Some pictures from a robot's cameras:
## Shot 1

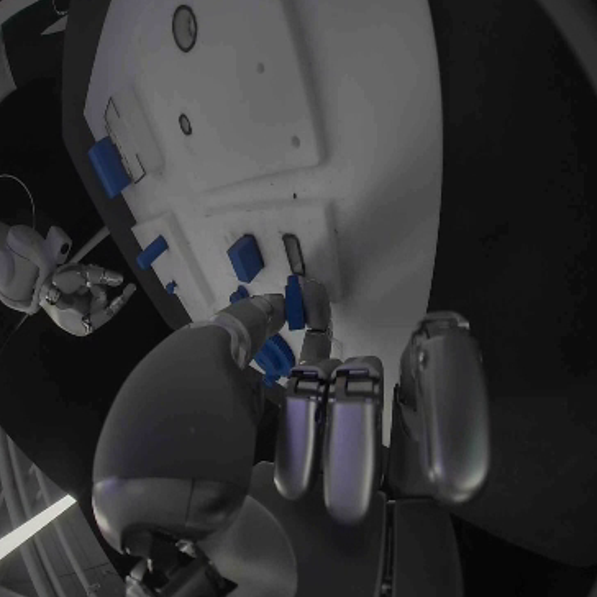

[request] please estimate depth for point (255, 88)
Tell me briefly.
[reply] About 8.8 centimetres from the camera.
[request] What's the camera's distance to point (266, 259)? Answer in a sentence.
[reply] That's 15.4 centimetres.
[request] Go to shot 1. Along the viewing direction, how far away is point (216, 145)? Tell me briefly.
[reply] Approximately 11.9 centimetres.
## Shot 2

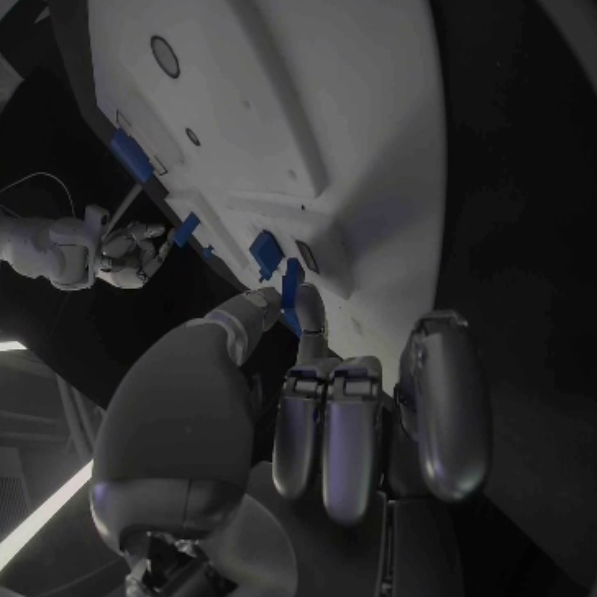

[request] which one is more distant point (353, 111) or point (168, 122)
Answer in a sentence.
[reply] That would be point (168, 122).
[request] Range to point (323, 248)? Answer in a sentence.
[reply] Its depth is about 12.6 centimetres.
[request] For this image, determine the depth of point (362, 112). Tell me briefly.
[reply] Estimated at 6.5 centimetres.
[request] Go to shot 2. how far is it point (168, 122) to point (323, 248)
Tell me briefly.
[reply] About 15.3 centimetres, straight-line.
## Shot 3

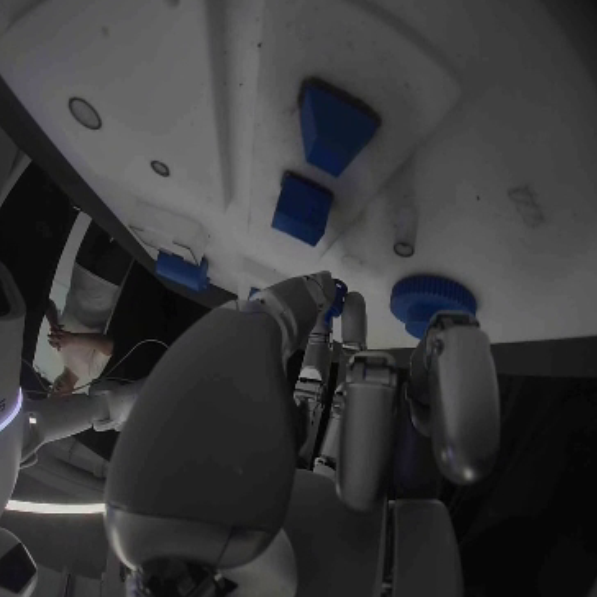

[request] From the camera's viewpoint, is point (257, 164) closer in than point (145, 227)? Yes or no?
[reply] Yes.
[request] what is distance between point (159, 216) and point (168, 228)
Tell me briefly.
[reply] Estimated: 1.3 centimetres.
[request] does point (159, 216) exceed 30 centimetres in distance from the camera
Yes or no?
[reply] No.
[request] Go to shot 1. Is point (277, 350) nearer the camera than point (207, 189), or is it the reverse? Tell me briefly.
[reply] Point (207, 189), I think.
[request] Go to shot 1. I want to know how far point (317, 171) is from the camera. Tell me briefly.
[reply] 10.8 centimetres or so.
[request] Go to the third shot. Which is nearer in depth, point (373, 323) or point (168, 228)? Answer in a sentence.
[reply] Point (168, 228) is closer to the camera.
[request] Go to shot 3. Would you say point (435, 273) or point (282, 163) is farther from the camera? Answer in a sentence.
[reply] The farther one is point (435, 273).
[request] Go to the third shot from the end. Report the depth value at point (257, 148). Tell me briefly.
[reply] 10.8 centimetres or so.
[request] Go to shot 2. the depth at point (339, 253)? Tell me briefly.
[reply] 12.7 centimetres or so.
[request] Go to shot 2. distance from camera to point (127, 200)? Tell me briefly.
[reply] Depth: 91.2 centimetres.
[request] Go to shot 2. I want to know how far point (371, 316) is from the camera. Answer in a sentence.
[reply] The camera is 16.1 centimetres from point (371, 316).
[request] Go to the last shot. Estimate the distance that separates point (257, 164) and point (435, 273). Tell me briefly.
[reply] Just about 10.7 centimetres.
